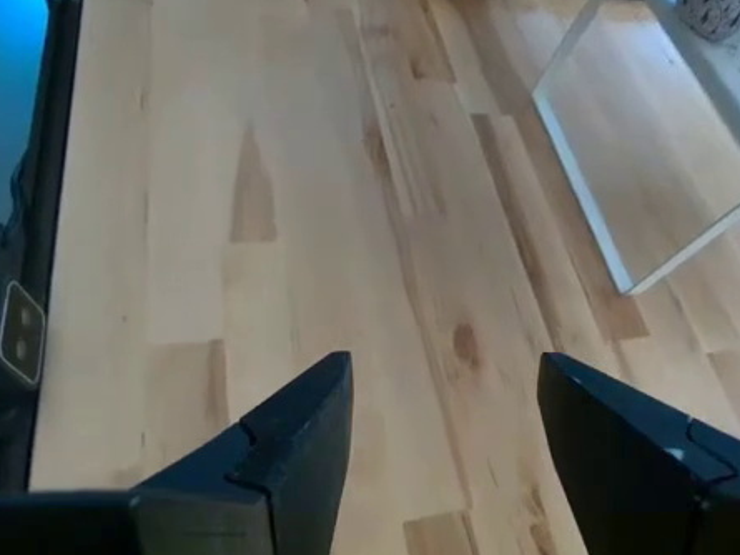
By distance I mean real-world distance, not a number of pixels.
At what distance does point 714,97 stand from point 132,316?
381 mm

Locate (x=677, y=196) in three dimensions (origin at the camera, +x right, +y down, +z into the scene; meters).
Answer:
(0.291, -0.076, 0.489)

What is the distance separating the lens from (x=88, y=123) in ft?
1.290

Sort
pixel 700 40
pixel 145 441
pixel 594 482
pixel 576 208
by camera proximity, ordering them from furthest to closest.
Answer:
pixel 576 208
pixel 700 40
pixel 145 441
pixel 594 482

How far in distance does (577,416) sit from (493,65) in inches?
20.16

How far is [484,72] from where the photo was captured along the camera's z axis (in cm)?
52.2

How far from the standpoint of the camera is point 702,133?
0.549 m

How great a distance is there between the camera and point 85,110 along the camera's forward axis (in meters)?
0.398

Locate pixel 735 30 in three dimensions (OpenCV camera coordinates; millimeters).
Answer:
(232, -157, 326)

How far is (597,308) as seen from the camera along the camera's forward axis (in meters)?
0.403

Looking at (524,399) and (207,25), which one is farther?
(207,25)

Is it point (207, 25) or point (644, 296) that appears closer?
point (644, 296)

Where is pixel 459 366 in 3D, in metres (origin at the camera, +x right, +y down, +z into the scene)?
(0.060, 0.059, 0.355)

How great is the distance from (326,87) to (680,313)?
1.142 ft

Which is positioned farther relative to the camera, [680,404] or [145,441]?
[680,404]

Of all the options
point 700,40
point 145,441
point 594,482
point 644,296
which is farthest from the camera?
point 644,296

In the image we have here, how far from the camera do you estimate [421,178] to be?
433mm

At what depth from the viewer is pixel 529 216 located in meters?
0.436

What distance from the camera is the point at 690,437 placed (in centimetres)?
6.6

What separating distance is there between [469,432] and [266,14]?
405 millimetres

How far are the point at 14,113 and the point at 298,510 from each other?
418mm

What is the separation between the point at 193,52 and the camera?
45.1 cm

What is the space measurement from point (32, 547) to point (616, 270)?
0.448 metres
